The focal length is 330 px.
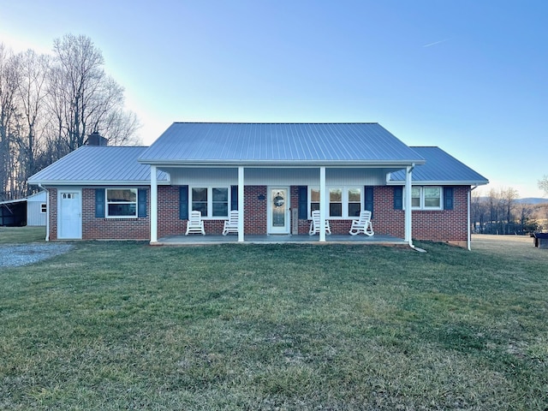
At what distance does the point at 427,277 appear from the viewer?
21.7ft

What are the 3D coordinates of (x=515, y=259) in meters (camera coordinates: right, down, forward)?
(7.69, 1.70, 10.45)

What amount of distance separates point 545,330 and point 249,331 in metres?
3.41

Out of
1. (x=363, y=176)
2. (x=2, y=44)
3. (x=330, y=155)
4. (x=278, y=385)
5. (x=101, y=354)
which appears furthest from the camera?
(x=2, y=44)

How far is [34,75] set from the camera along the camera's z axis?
91.0 ft

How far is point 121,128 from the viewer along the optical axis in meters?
31.8

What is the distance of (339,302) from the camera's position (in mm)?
4762

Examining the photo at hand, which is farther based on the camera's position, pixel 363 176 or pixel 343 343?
pixel 363 176

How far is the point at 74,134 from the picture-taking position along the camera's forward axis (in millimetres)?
27281

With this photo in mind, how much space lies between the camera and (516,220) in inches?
1298

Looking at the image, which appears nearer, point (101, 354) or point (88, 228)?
point (101, 354)

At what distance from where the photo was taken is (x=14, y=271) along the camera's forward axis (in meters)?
6.88

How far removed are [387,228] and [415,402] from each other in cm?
1114

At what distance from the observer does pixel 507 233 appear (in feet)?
103

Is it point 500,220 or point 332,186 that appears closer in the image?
point 332,186

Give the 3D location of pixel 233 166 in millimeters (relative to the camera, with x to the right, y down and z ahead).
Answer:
(-1259, -1206, 10164)

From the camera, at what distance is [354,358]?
3.00m

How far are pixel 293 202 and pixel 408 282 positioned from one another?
23.0ft

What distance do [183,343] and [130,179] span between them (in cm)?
1053

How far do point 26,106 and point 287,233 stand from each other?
27.8 meters

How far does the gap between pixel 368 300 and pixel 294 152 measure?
260 inches

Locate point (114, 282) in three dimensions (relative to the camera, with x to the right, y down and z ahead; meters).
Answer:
(-2.86, 1.39, 5.88)

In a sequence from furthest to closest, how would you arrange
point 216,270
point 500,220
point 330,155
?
point 500,220 > point 330,155 > point 216,270
